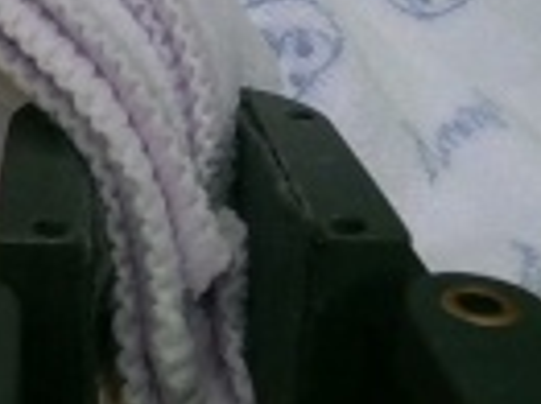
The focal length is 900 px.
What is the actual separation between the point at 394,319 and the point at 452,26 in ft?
0.36

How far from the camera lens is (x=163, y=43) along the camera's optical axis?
0.10 m

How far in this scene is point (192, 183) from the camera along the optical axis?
9.4 centimetres

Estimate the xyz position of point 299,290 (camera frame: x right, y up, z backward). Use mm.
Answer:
(2, -8, -83)

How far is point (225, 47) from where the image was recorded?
0.345ft

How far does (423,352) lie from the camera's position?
7.3cm

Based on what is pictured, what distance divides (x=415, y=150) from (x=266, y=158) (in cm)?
7.5

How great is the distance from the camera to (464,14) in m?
0.18

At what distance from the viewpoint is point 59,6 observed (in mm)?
88

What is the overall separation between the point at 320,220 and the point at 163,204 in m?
0.02

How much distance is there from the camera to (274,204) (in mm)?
89

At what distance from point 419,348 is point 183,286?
0.03 m

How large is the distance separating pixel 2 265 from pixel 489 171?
0.382ft

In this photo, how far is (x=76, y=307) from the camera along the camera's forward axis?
7.6 centimetres

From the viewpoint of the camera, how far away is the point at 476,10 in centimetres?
18.3

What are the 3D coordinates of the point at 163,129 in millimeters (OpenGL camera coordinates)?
(-11, 7, -92)

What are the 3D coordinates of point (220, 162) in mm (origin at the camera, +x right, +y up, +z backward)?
(-6, 4, -101)
